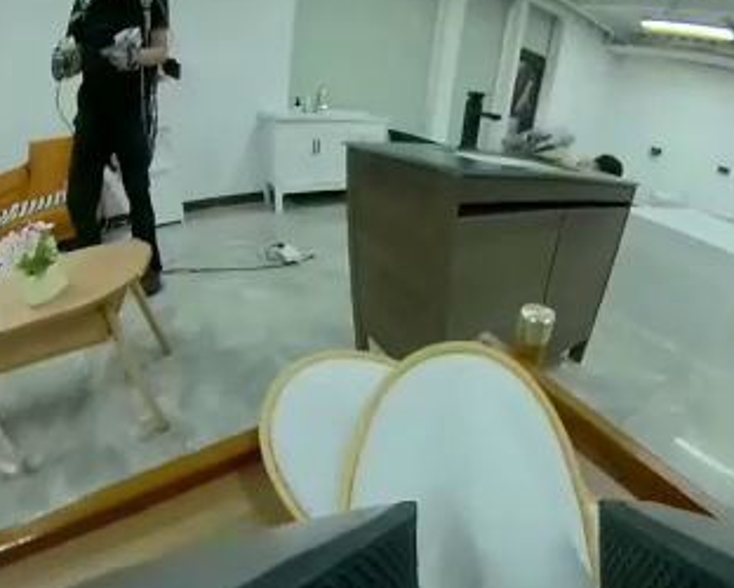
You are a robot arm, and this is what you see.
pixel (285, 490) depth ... 6.2 inches
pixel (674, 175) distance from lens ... 151.0 inches
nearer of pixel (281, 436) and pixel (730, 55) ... pixel (281, 436)
